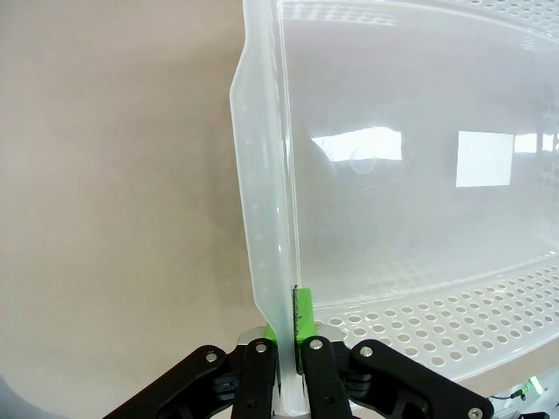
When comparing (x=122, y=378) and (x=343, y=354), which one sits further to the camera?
(x=122, y=378)

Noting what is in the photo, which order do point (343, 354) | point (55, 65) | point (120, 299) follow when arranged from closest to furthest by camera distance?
point (343, 354), point (55, 65), point (120, 299)

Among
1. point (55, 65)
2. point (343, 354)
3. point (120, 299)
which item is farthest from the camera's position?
point (120, 299)

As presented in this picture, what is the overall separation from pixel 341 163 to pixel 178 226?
106 millimetres

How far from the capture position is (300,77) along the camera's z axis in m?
0.168

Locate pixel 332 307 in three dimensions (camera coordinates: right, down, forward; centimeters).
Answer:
(4.3, 6.6, 21.8)

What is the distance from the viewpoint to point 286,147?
0.590 feet

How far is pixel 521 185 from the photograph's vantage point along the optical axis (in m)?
0.201

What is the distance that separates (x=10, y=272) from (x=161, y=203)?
14.6 cm

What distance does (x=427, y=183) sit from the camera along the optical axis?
194 millimetres

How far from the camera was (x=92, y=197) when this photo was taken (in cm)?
17.4

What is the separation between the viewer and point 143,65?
0.505ft

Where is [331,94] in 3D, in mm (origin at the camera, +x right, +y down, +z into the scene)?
(34, -70, 172)

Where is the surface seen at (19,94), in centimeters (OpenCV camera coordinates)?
(-16.1, -7.7, 14.4)

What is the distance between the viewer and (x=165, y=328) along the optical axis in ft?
0.691

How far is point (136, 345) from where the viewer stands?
0.213m

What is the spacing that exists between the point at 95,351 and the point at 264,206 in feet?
0.687

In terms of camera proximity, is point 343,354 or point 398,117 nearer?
point 343,354

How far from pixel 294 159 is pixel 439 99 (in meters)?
0.105

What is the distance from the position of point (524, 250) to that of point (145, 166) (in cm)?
31.4

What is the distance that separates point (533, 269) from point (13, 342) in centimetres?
48.5

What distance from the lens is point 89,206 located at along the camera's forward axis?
17.6 centimetres
